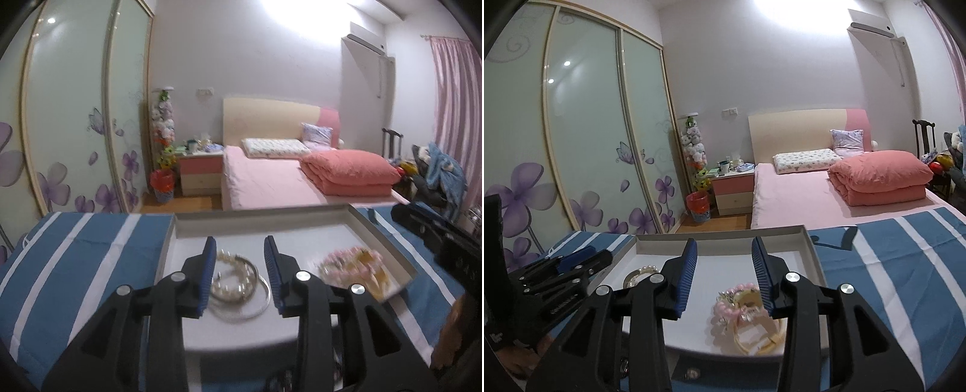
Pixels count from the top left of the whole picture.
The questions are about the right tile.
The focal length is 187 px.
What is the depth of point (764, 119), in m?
1.881
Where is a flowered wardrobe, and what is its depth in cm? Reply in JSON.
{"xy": [583, 145], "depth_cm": 89.7}
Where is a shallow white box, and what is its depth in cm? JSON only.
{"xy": [812, 250], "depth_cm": 22.3}
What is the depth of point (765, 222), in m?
0.969
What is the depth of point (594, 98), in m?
0.949
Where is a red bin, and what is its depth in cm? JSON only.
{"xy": [698, 206], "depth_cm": 194.3}
